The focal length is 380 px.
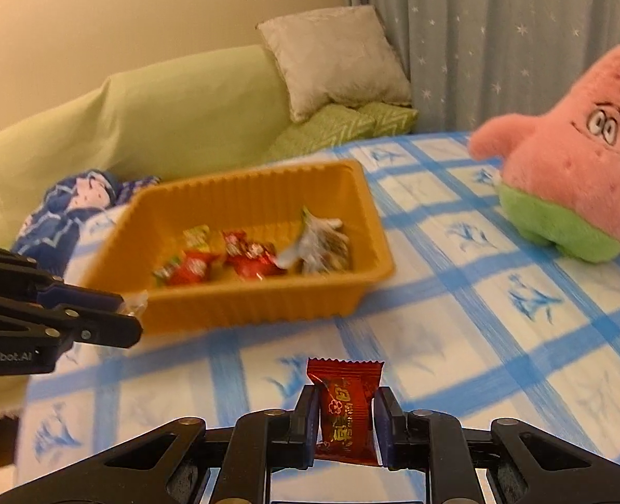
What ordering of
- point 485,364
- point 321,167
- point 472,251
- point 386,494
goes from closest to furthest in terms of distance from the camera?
point 386,494 → point 485,364 → point 472,251 → point 321,167

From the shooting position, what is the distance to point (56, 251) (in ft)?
2.83

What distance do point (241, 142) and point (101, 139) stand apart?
51.3cm

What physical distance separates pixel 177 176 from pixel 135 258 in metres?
1.04

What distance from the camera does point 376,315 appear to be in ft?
1.10

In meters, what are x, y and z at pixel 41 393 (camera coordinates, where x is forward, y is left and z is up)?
(0.295, 0.267, -0.125)

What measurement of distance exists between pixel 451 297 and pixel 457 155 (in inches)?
13.63

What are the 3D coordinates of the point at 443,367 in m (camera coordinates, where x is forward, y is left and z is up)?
(0.282, -0.104, -0.089)

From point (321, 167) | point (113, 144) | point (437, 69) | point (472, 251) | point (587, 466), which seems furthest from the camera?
point (113, 144)

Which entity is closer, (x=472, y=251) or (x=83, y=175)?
(x=472, y=251)

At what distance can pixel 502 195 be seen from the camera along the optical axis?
39.2 centimetres

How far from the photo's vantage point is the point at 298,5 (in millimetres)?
1400

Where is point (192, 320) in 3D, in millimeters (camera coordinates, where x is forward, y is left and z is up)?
(330, 105, -58)

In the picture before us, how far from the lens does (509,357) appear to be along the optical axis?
27.8 cm

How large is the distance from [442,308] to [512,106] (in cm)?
73.4

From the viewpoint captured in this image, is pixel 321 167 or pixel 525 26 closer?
pixel 321 167

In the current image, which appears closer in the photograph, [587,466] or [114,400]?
[587,466]

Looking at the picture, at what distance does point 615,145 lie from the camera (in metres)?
0.29

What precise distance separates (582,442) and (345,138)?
37.05 inches

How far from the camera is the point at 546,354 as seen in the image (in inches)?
10.72

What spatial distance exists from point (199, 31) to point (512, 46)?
3.766 ft

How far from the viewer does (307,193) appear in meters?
0.46

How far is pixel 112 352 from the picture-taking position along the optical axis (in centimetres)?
33.2
